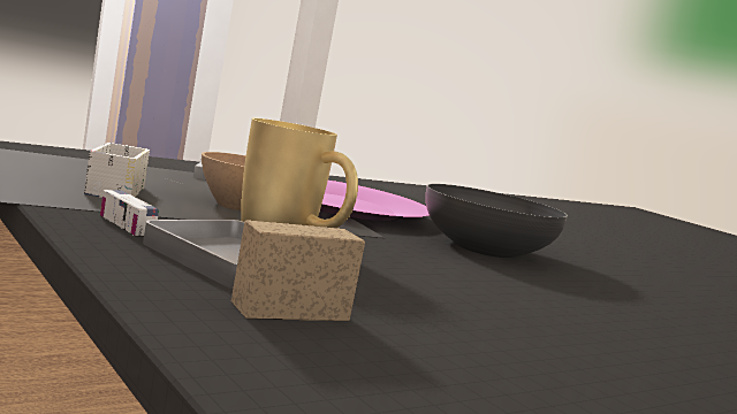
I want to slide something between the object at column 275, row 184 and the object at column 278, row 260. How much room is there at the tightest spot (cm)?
13.1 cm.

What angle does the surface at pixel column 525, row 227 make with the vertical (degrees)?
11°.

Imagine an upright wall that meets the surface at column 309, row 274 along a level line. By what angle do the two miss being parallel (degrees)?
0°.

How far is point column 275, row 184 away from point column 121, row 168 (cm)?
16.4 cm.

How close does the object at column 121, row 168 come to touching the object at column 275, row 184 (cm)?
10.8 cm.

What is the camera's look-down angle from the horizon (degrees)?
9°.

